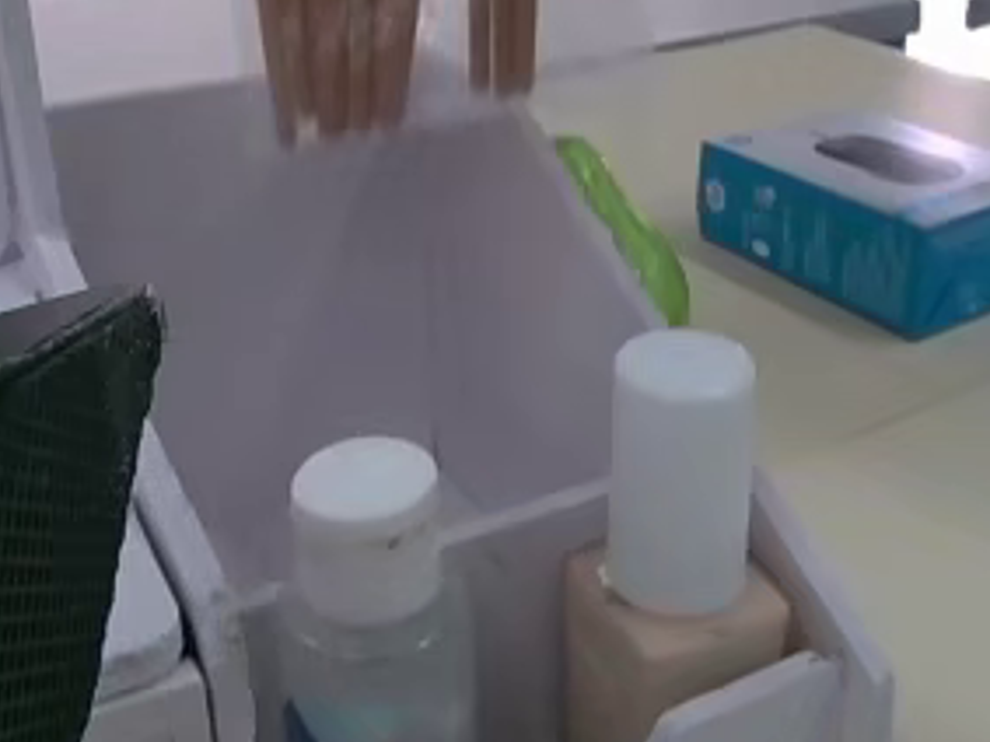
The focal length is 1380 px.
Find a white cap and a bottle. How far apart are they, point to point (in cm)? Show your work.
White cap: pixel (683, 414), depth ≈ 23.4 cm
Bottle: pixel (379, 659), depth ≈ 21.7 cm
Difference across the image ≈ 6.2 cm
Depth difference = 23.4 − 21.7 = 1.7 cm
Distance = √(difference across the image² + depth difference²) = √(6.2² + 1.7²) = 6.4 cm
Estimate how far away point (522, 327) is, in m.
0.32
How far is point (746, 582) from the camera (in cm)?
25.7
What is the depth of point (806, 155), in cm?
54.3
